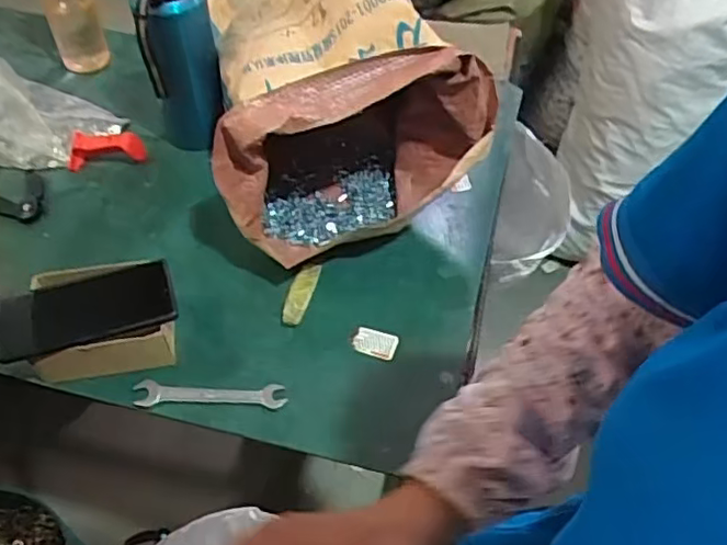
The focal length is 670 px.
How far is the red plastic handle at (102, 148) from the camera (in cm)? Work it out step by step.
Edges: (69, 151), (147, 150)
True size ~ 8.6 cm
Size in pixels = sqrt((147 - 69)**2 + (151 - 150)**2) = 78 px
Distance from the camera = focal length * true size / size in pixels = 670 * 8.6 / 78 = 73.9 cm
